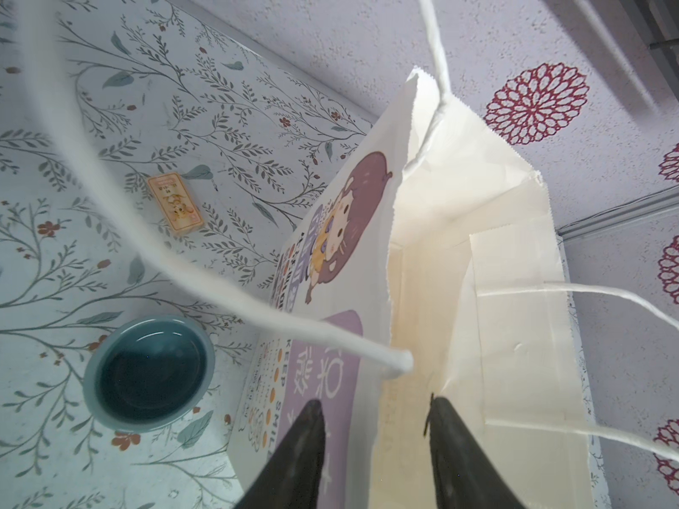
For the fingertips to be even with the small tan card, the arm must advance 221 millimeters.
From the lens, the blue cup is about 255 millimeters away.
